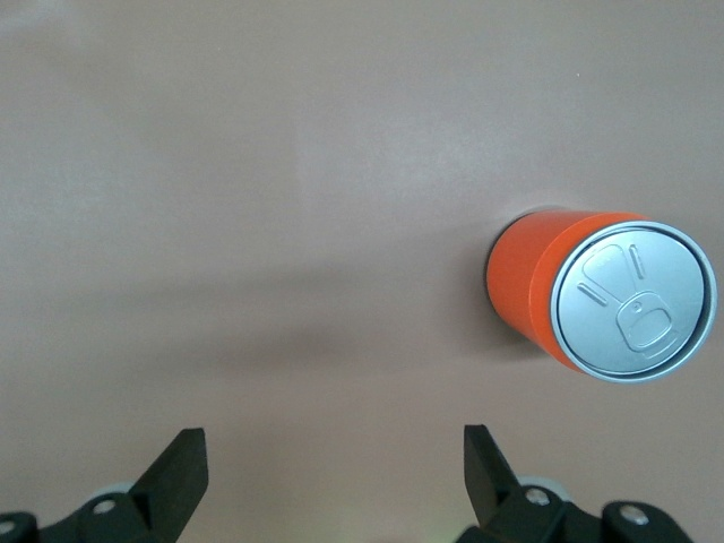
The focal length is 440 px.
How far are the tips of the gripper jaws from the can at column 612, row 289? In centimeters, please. 37.5 cm
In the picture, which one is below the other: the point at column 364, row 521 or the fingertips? the point at column 364, row 521
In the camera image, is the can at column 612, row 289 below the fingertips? no
